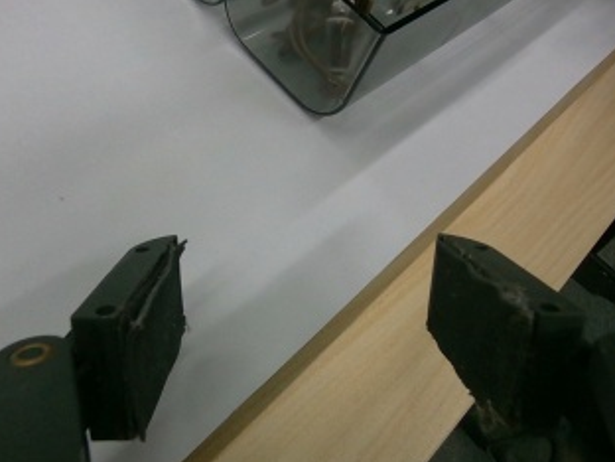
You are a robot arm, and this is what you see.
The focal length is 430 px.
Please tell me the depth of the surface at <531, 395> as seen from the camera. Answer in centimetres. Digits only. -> 7.3
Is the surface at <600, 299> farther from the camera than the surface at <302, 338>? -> yes
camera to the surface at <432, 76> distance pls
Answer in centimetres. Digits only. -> 18.9
